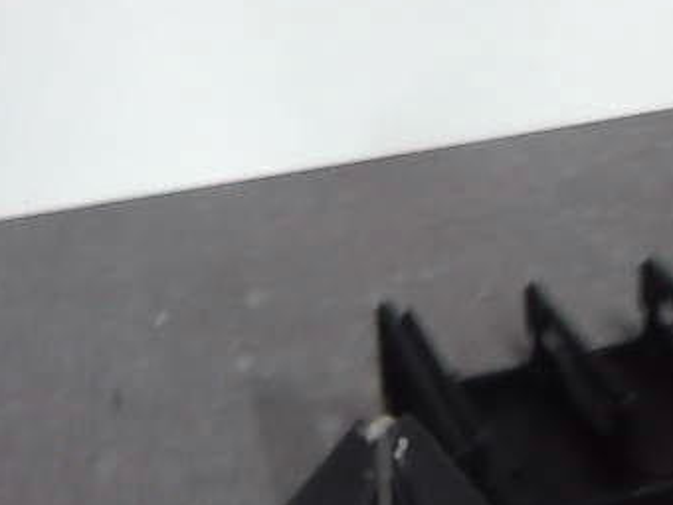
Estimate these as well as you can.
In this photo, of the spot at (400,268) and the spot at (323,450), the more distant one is the spot at (400,268).
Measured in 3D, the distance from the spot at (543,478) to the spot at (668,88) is 52 centimetres.
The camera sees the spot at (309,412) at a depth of 51 centimetres.
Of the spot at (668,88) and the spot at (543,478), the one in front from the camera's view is the spot at (543,478).
